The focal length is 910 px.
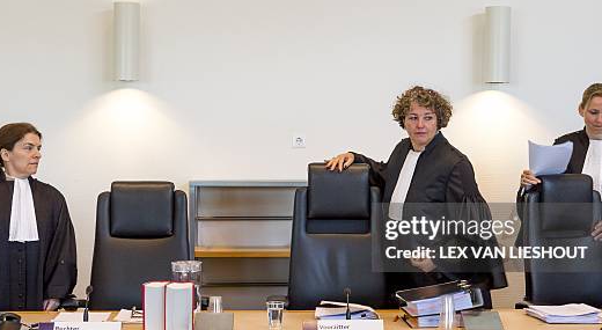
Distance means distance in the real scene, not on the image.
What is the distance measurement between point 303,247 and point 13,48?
8.14ft

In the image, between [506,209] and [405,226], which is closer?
[405,226]

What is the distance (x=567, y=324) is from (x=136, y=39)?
3.05m

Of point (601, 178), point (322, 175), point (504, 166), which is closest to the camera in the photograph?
point (322, 175)

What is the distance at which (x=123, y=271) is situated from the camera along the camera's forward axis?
3.84m

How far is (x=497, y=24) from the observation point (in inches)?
207

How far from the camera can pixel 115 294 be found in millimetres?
3830

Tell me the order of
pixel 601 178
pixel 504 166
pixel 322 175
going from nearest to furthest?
pixel 322 175 → pixel 601 178 → pixel 504 166

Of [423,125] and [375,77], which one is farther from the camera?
[375,77]

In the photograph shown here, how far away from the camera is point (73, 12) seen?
5319mm

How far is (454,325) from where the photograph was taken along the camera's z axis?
3068 mm

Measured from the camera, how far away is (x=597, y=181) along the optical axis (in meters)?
4.63

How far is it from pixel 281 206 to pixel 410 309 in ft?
7.73

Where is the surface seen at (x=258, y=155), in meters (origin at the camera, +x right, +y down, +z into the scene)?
(-0.25, -0.05, 5.39)

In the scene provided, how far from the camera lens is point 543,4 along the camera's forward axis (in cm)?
541

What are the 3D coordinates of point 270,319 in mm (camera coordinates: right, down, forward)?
(-105, 529, 3119)

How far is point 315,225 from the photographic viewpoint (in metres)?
3.84

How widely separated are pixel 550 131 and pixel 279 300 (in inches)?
107

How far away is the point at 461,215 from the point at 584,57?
2.10 m

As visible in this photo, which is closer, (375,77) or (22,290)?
(22,290)

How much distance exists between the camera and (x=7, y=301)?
4.06 metres

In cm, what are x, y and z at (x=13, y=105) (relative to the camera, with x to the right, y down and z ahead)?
(-168, -35, 533)

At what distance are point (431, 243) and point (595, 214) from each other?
0.71 m
